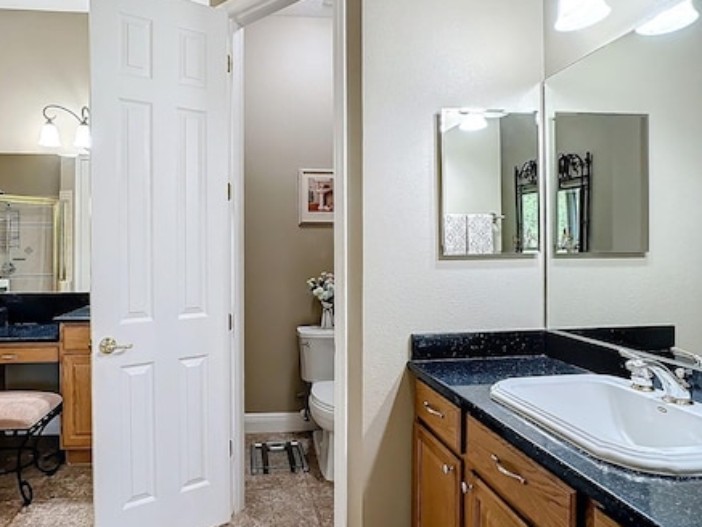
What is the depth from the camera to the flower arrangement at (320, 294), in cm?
330.3
